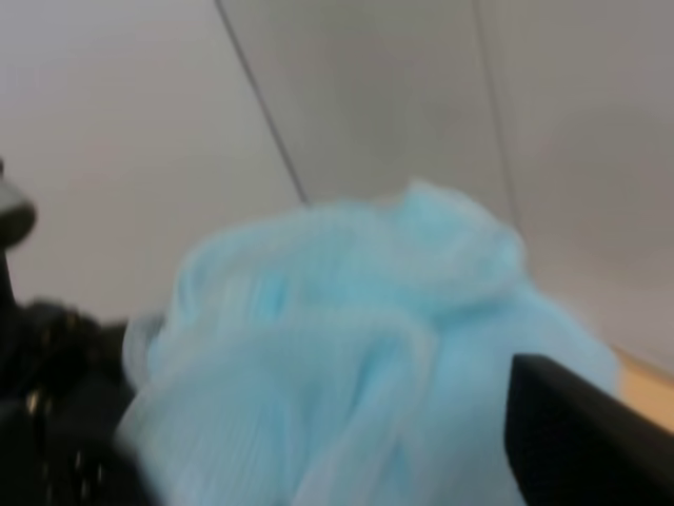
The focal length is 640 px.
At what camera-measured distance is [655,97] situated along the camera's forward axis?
416 mm

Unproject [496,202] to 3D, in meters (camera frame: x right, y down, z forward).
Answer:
(0.145, -0.060, 0.612)

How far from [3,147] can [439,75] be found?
1.491 feet

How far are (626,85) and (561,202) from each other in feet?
0.43

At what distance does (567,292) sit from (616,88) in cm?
23.7

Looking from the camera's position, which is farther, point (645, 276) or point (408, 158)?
point (408, 158)

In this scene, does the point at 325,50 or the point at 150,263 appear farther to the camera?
the point at 150,263

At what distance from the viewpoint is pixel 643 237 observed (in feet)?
1.63

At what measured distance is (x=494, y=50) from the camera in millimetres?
495

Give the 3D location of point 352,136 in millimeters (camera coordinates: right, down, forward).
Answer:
(10, -146, 725)

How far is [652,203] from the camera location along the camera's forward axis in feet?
1.54

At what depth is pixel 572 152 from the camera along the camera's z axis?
0.50 meters

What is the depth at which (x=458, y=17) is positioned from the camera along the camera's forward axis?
50.0 cm

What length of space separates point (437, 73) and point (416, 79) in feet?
0.10

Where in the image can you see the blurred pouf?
(348,359)

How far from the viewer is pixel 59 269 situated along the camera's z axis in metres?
0.77

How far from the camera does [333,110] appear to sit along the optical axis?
72.0 cm

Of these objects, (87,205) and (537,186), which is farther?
(87,205)
